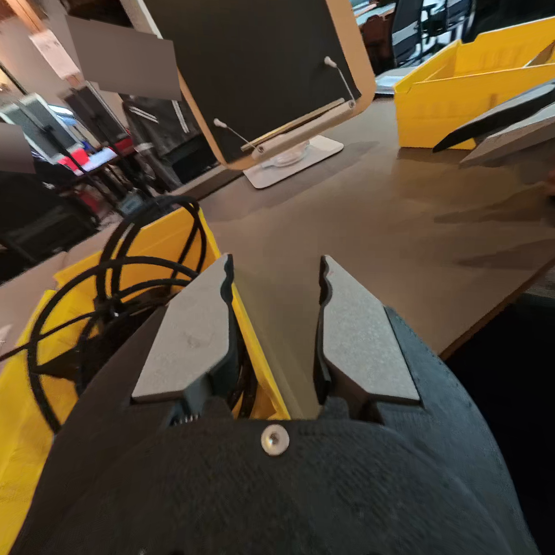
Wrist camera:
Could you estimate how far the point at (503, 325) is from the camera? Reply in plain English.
The point at (503, 325) sits 32.1 centimetres from the camera.
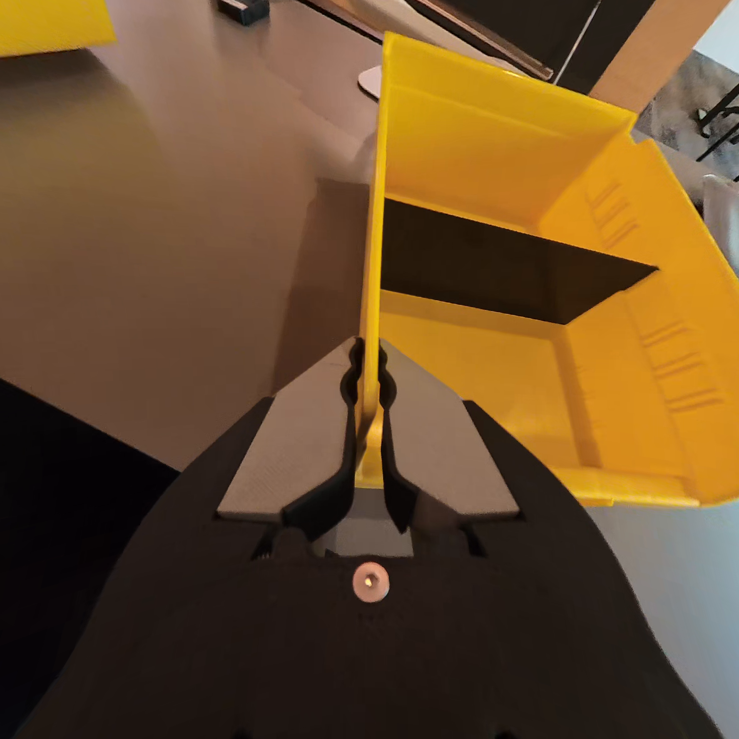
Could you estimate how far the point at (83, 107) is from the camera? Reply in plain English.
The point at (83, 107) sits 26.4 centimetres from the camera.
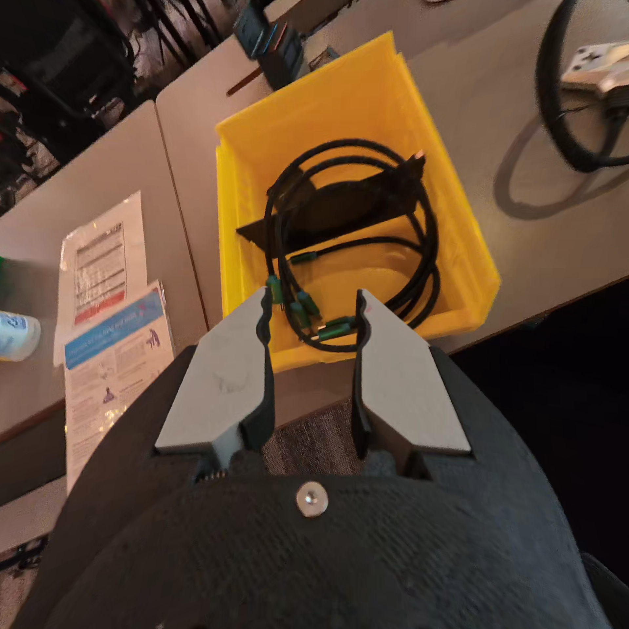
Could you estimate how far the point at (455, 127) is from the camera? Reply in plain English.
The point at (455, 127) sits 32.5 centimetres from the camera.
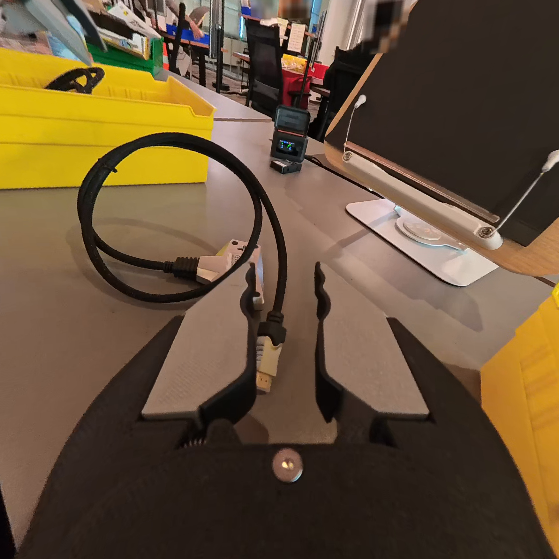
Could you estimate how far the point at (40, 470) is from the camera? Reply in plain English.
The point at (40, 470) sits 13.1 centimetres from the camera.
